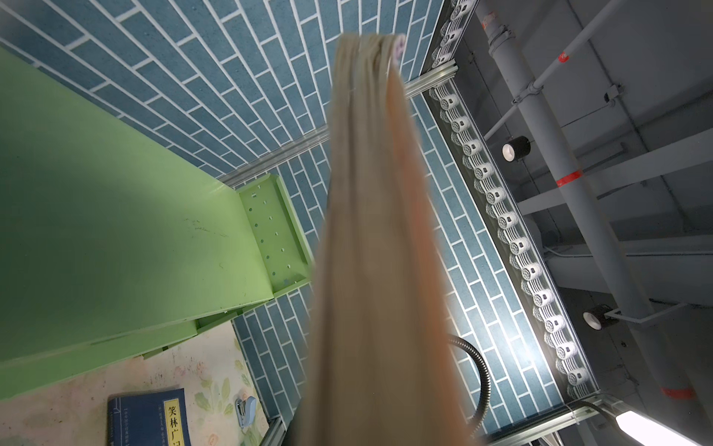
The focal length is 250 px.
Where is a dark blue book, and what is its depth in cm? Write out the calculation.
Pixel: (147, 419)
Edges: (108, 417), (186, 417)
Apparent span = 186 − 108 = 78 px
Physical span ≈ 12.8 cm
Distance from the camera = focal length × physical span ÷ apparent span = 250 × 12.8 ÷ 78 = 41.0 cm
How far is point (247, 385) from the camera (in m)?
0.719
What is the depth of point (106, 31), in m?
0.353
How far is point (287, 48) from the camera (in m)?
0.497
